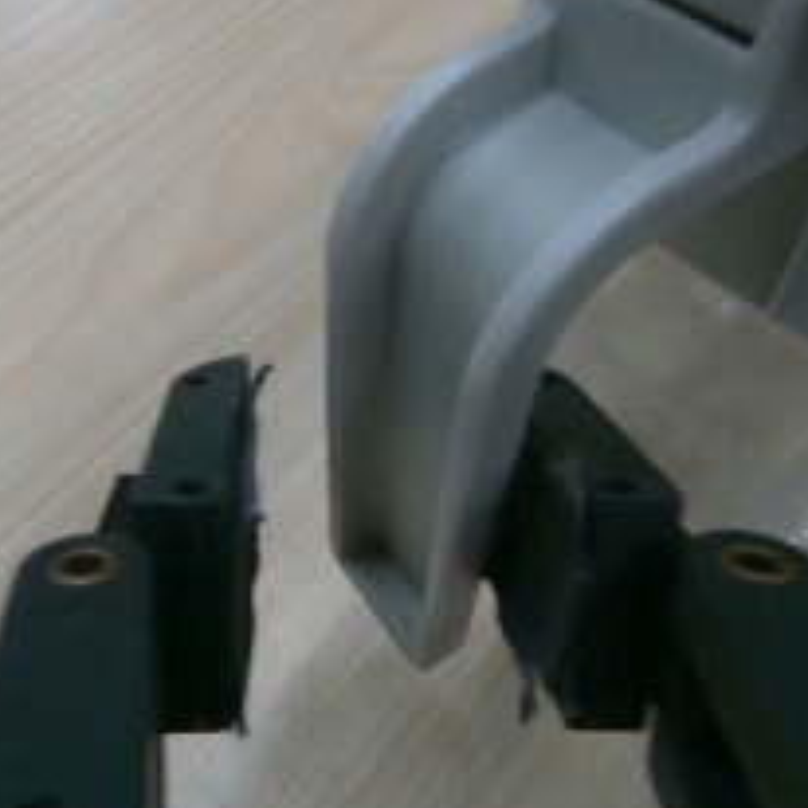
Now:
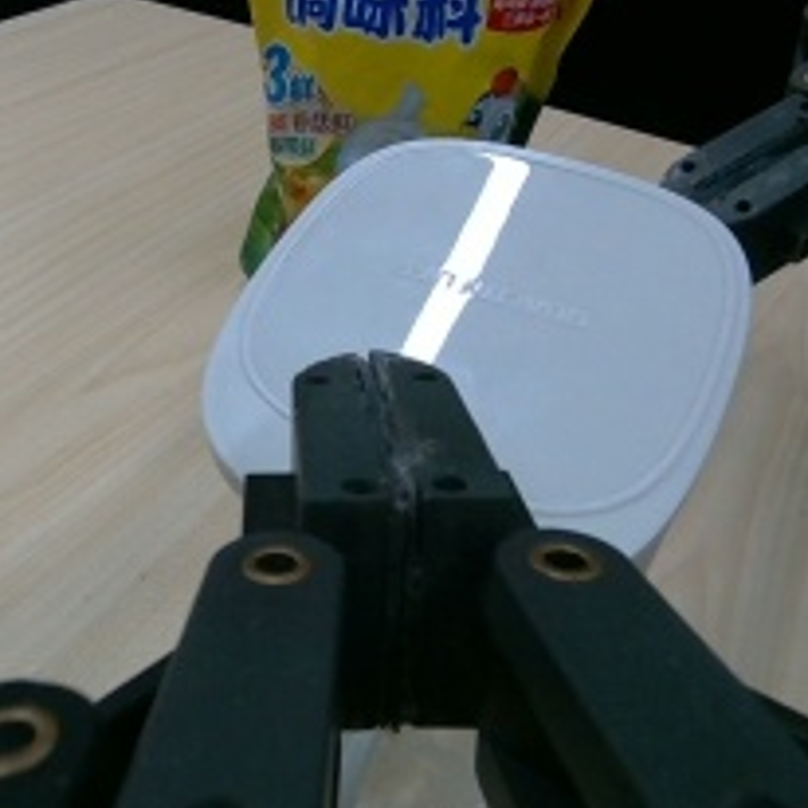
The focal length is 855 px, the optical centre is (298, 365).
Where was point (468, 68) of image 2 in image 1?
out of view
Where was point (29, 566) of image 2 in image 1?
hidden
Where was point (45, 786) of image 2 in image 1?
on the gripper
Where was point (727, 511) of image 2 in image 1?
out of view
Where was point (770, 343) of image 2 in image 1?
out of view
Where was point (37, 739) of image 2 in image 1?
on the gripper
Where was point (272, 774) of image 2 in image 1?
on the gripper
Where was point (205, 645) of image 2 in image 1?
on the gripper
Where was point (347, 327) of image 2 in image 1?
out of view
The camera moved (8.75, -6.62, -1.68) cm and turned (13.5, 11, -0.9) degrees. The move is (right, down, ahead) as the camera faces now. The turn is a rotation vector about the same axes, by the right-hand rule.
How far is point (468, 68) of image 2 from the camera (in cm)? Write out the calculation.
Same point in image 1: out of view, so can't triangulate
Estimated depth ≈ 27.8 cm
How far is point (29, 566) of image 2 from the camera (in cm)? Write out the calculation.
Same point in image 1: hidden, so can't triangulate
Estimated depth ≈ 23.9 cm
